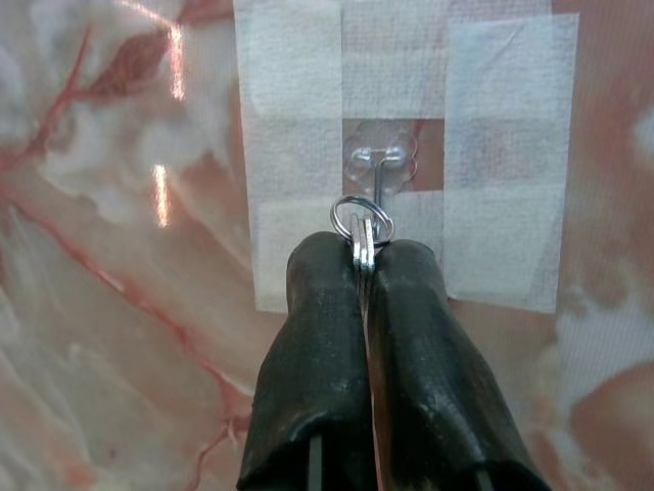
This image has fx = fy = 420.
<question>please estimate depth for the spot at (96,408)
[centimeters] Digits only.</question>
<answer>19.3</answer>
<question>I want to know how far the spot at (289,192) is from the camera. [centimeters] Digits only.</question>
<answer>13.3</answer>
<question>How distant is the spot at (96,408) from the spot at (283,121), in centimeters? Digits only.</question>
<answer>16.3</answer>
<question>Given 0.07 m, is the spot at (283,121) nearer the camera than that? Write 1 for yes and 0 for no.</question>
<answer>0</answer>
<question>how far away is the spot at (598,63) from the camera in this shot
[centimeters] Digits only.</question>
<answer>10.1</answer>
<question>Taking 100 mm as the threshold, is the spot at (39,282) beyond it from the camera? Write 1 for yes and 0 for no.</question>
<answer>1</answer>
